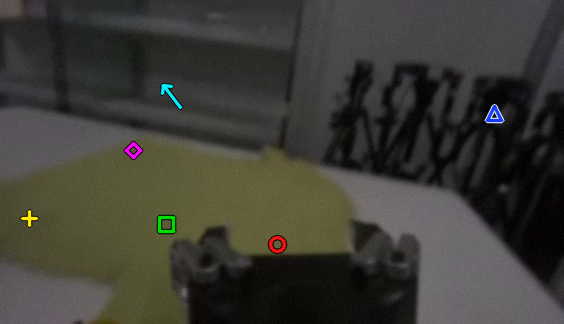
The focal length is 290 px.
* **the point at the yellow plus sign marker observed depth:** 11.7 inches
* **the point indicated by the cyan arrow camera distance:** 49.4 inches
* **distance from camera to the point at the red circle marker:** 12.0 inches
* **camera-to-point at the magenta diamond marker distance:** 18.3 inches
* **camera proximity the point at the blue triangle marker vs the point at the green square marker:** the point at the green square marker
